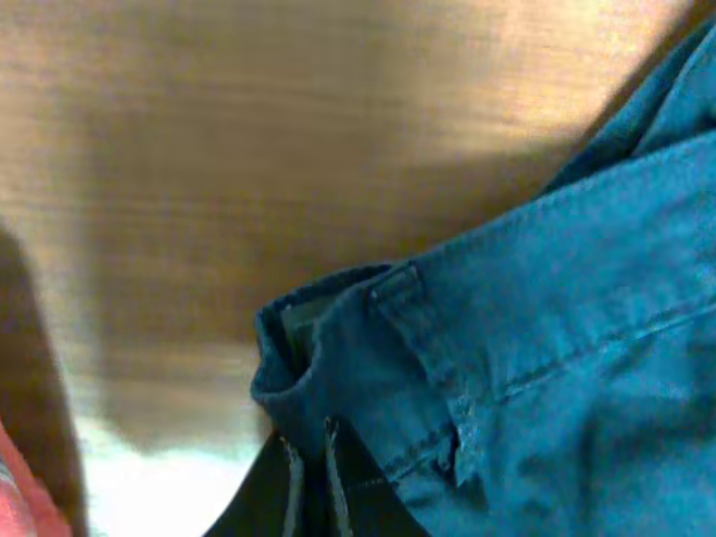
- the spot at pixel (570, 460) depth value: 0.13 metres
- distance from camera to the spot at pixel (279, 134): 0.11 metres
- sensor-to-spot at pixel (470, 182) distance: 0.12 metres
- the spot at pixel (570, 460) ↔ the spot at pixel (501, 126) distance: 0.09 metres
